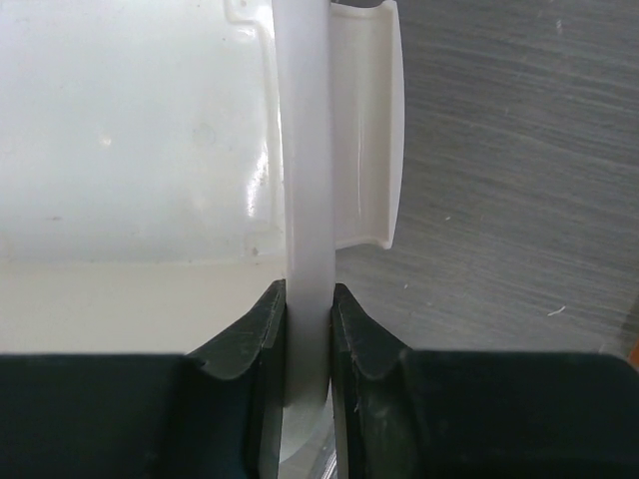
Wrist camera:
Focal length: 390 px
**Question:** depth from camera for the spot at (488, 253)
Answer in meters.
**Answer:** Maybe 0.277 meters.

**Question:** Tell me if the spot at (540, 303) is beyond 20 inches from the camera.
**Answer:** Nope

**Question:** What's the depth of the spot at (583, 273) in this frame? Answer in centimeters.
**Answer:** The camera is 27.0 centimeters from the spot at (583, 273).

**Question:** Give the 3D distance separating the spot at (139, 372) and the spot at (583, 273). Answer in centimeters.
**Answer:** They're about 31.1 centimeters apart.

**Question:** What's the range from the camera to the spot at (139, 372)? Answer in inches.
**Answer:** 1.3 inches.

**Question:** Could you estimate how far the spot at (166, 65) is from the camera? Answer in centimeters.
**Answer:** That's 24.9 centimeters.

